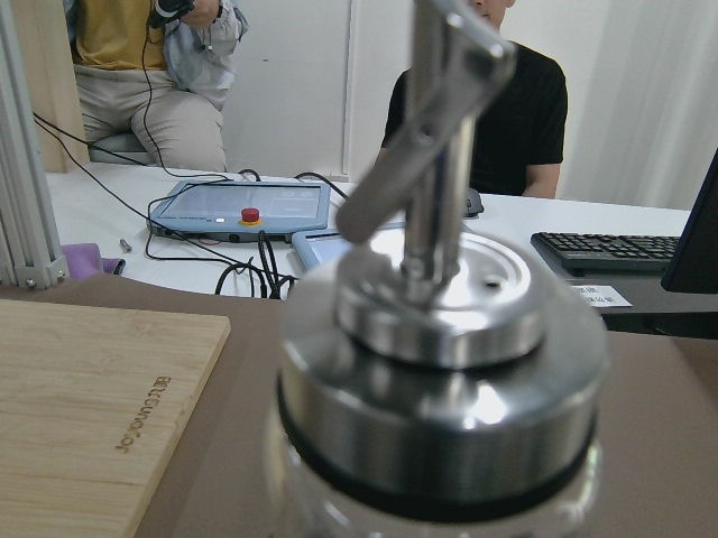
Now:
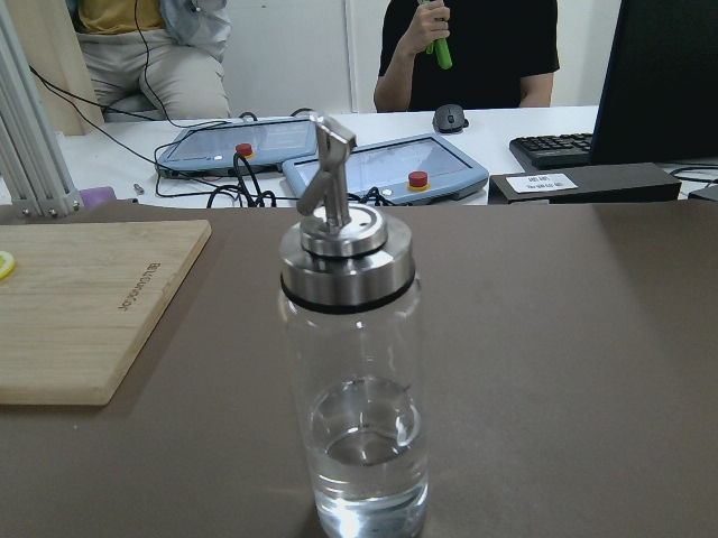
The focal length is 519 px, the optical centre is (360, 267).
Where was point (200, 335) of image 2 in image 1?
[224, 497]
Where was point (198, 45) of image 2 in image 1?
[198, 91]
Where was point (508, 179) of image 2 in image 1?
hidden
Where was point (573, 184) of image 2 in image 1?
[626, 301]
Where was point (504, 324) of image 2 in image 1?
[621, 513]
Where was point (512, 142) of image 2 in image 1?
[534, 237]
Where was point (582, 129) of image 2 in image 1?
[605, 230]
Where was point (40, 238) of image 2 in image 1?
[13, 321]
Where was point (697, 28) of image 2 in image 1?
out of view
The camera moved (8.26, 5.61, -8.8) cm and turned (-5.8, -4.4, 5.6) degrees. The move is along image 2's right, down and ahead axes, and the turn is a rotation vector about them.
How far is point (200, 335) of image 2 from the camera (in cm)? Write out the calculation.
Match in image 1: (224, 497)
Lens distortion: small
Without the rotation = (224, 497) rotated by (5.8, 4.4, -5.6) degrees = (289, 443)
Disparity in y = 443 - 335 = 108 px
Pixels from centre = 443 - 267 = 176 px
Depth = (focal length * move down - pixels from centre * move ahead) / disparity = (519 * 5.61 - 176 * (-8.8)) / 108 = (2911.59 - (-1548.8)) / 108 = 4460.39 / 108 = 41.3 cm
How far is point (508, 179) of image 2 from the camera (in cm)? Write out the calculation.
Match in image 1: hidden, so can't triangulate
Depth by eye ≈ 69.8 cm
